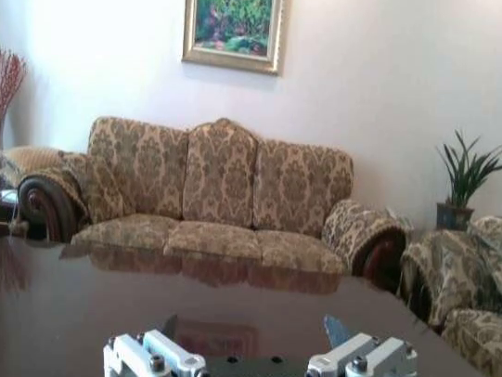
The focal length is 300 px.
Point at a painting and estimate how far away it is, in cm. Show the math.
Location: (232, 32)
Opposite edges: (184, 29), (281, 35)
Size in pixels = sqrt((281 - 184)^2 + (35 - 29)^2) = 97 px
Actual size: about 80.2 cm
Distance from the camera = focal length * actual size / size in pixels = 300 * 80.2 / 97 = 248.0 cm
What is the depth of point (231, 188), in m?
2.336
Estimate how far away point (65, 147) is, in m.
2.599
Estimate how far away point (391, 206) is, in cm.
267.6
